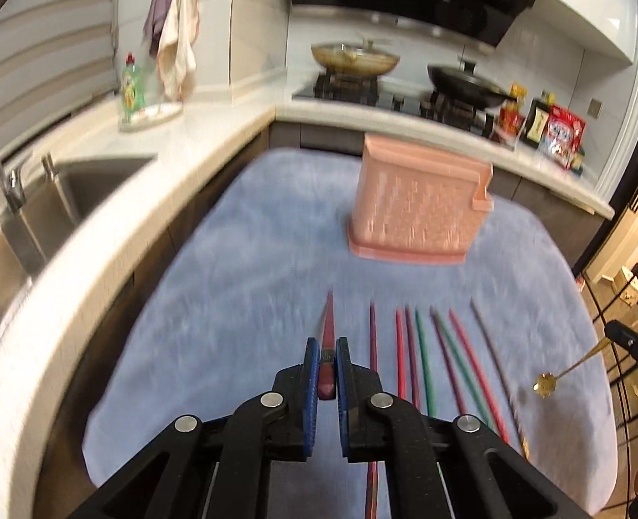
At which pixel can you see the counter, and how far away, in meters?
(130, 212), 0.317 meters

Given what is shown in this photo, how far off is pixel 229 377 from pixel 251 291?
0.346ft

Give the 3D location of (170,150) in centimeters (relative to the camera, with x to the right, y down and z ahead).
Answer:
(-28.7, -21.4, 46.1)

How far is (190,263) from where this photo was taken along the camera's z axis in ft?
1.10

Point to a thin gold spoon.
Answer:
(550,380)

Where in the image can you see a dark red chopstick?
(327, 337)

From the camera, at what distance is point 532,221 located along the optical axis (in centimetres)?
52.4

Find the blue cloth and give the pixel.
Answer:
[244,250]

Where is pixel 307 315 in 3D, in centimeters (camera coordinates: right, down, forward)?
(-1.3, 6.1, 30.1)

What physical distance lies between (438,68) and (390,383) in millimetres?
991

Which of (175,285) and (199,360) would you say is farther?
(175,285)

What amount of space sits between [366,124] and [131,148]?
598mm

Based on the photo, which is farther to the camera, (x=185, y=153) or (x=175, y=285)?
(x=185, y=153)

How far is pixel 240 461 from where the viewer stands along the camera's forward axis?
46mm

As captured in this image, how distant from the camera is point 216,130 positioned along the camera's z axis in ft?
1.75

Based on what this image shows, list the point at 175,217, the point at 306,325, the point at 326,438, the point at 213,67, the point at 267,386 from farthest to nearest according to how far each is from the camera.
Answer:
the point at 213,67 > the point at 175,217 > the point at 306,325 > the point at 267,386 > the point at 326,438

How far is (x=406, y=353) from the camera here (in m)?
0.28

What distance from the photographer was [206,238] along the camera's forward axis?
371 mm

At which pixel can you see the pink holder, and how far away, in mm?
(413, 213), 326 mm

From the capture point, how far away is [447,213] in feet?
1.06

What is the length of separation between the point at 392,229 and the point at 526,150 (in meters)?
0.91

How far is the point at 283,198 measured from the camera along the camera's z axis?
454mm
